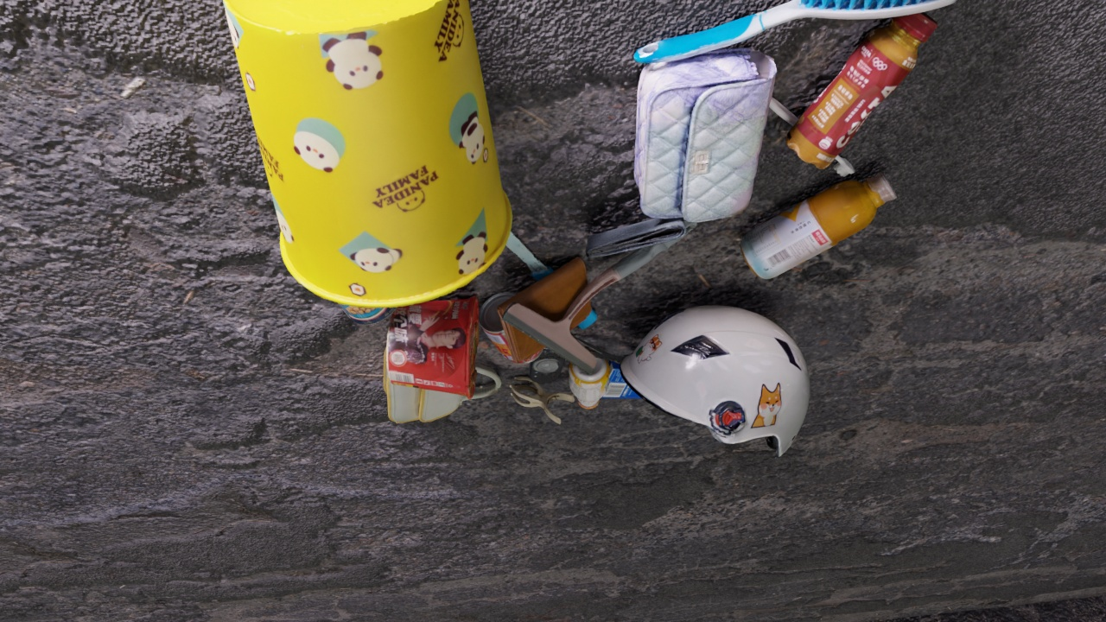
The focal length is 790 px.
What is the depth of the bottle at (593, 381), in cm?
122.7
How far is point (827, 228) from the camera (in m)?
0.952
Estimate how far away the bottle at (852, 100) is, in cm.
82.0
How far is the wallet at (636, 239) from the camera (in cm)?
95.3
